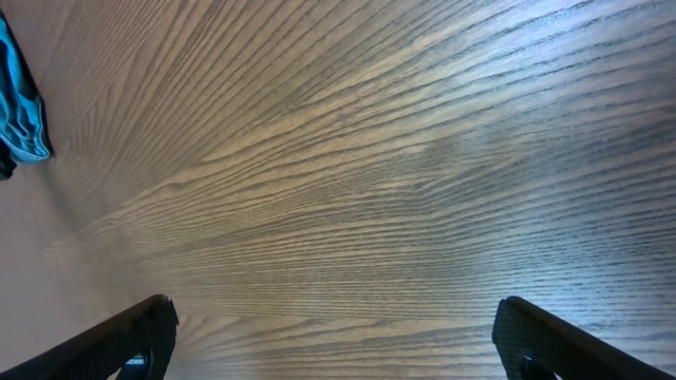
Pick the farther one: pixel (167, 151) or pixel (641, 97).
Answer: Pixel (167, 151)
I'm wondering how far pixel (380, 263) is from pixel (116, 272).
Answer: 49.2 centimetres
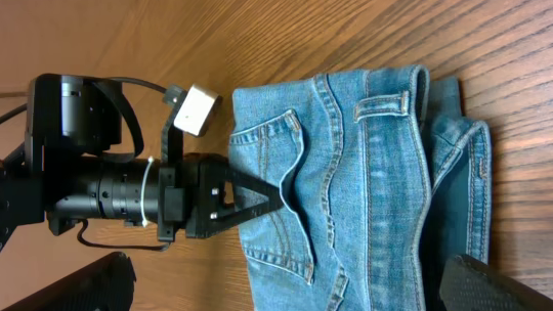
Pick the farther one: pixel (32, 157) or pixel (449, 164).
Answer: Pixel (32, 157)
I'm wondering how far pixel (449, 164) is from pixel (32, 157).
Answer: 29.2 centimetres
